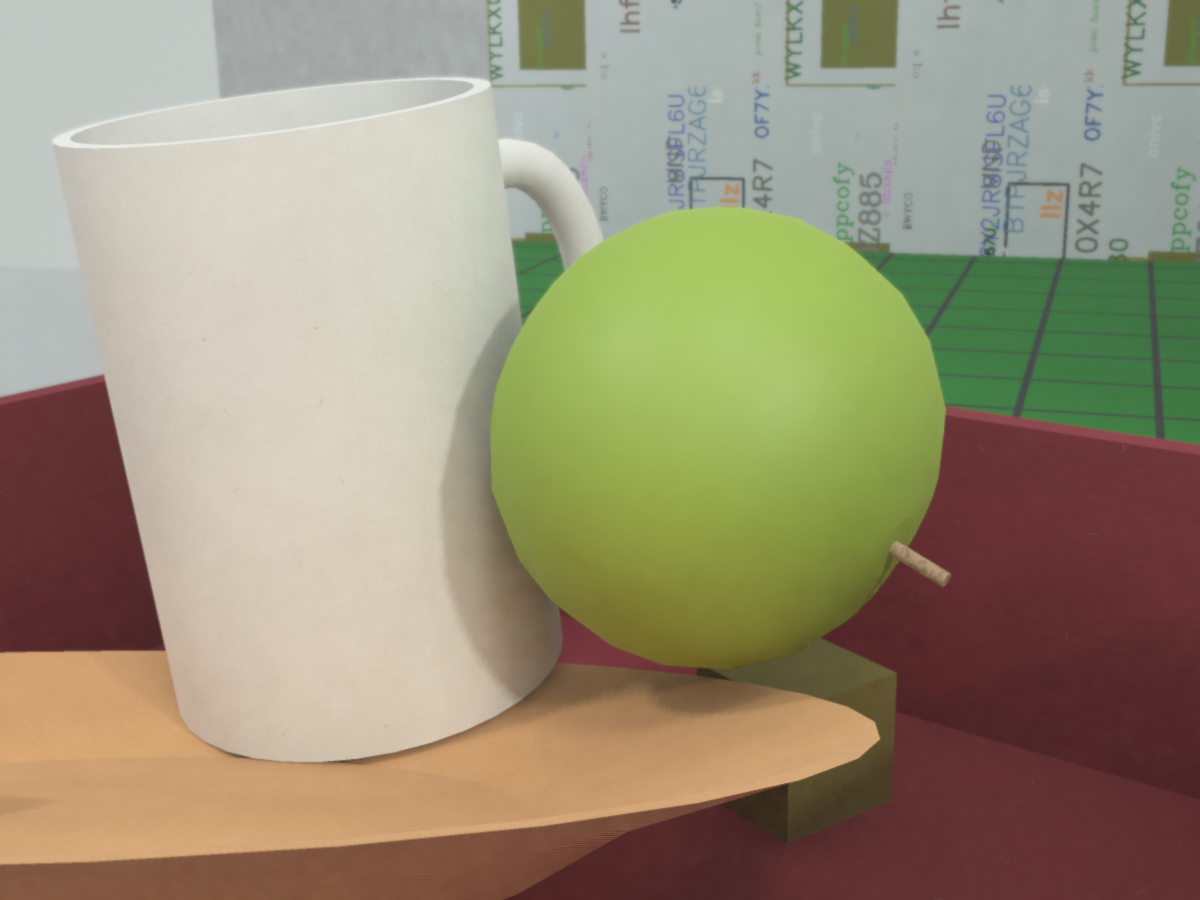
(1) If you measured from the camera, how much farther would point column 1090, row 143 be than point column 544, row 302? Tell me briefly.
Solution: 28.3 inches more distance.
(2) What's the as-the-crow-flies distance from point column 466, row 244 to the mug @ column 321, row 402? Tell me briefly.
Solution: About 1.5 inches.
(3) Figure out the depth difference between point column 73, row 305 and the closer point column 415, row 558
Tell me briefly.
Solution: Something like 181.5 inches.
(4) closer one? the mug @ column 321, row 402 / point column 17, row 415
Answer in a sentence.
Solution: The mug @ column 321, row 402 is closer to the camera.
